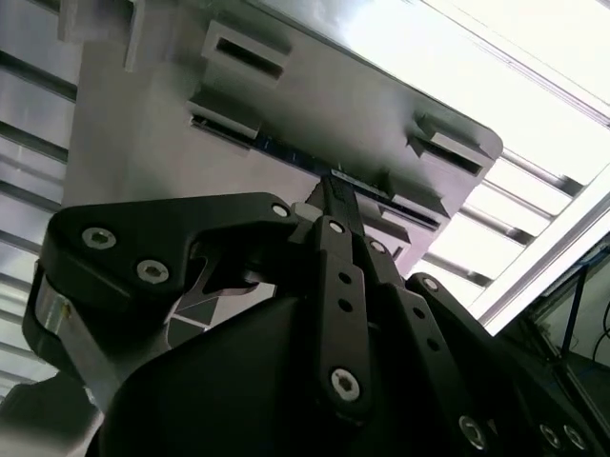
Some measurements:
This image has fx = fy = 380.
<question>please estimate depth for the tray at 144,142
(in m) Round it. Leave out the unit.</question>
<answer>0.21</answer>
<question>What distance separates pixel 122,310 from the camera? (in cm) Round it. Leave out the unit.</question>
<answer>7</answer>
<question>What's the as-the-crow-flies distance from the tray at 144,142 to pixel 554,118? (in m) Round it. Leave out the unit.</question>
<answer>0.22</answer>
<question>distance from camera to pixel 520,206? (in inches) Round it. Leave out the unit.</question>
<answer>9</answer>
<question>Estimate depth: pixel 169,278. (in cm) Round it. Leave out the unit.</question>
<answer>8</answer>
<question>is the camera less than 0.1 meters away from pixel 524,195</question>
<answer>nope</answer>
